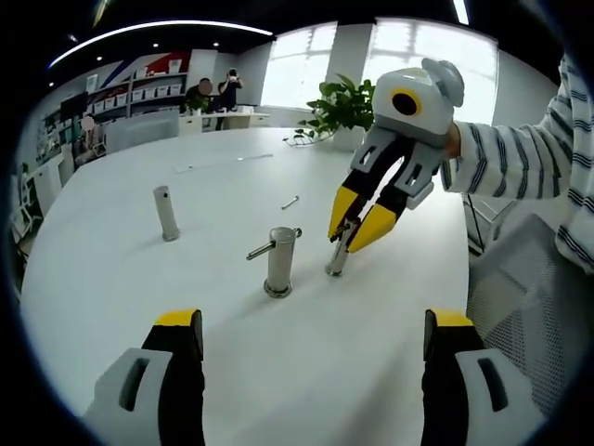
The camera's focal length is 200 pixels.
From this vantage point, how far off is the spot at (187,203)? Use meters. around 0.267 meters
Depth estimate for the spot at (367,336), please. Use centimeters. around 14.6 centimeters
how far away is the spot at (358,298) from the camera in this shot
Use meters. around 0.182 meters
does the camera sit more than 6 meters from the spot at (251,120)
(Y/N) N
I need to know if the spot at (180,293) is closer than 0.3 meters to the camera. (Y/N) Y
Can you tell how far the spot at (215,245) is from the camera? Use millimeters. around 208 millimeters
